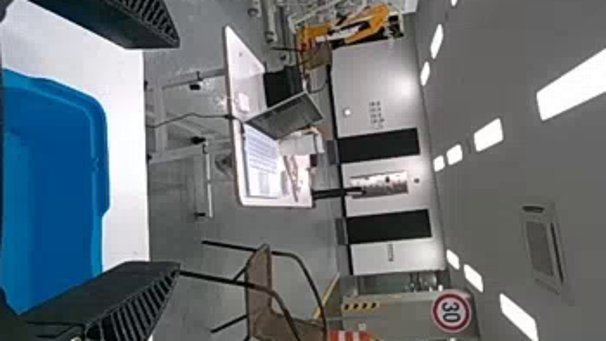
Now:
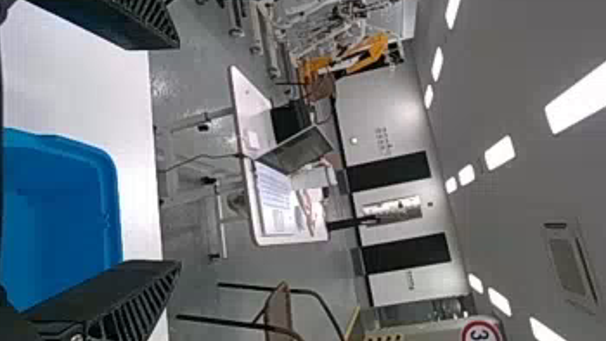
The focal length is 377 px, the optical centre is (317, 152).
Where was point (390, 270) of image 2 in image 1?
[372, 242]
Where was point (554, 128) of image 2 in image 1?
[543, 115]
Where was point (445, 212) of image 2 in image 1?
[431, 189]
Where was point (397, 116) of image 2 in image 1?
[392, 91]
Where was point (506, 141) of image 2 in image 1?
[496, 123]
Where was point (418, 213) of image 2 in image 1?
[404, 189]
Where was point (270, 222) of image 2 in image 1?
[256, 184]
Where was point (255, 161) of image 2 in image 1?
[244, 124]
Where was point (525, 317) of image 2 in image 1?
[495, 293]
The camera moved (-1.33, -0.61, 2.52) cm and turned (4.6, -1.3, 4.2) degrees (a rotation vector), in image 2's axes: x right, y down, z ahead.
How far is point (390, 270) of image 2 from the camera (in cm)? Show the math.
In image 1: (372, 242)
Lens distortion: small
Without the rotation = (372, 242) rotated by (-4.6, 1.3, -4.2) degrees = (390, 270)
Parallax in x = 390 − 390 = 0 px, too small to triangulate
Depth ≈ 860.2 cm
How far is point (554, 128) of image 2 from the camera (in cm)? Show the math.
In image 1: (543, 115)
Lens distortion: small
Without the rotation = (543, 115) rotated by (-4.6, 1.3, -4.2) degrees = (551, 128)
Parallax in x = 551 − 554 = -3 px, too small to triangulate
Depth ≈ 336.4 cm
